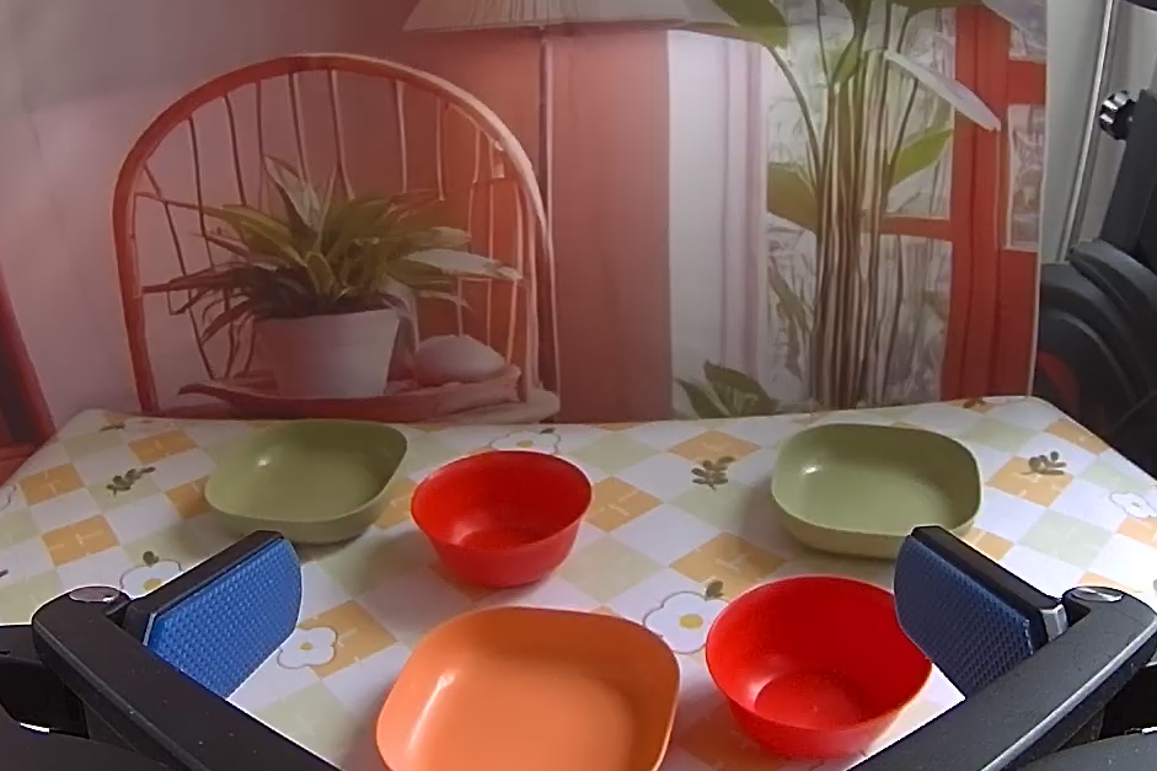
Does the red bowl at [499, 518] have a width larger than 6 cm? Answer yes or no.
Answer:
yes
Compare the depth of the red bowl at [499, 518] and the orange plate at [513, 696]; which is closer to the camera?
Answer:
the orange plate
How far does the camera sit from the green dish at [855, 485]?
Answer:
roughly 67.4 cm
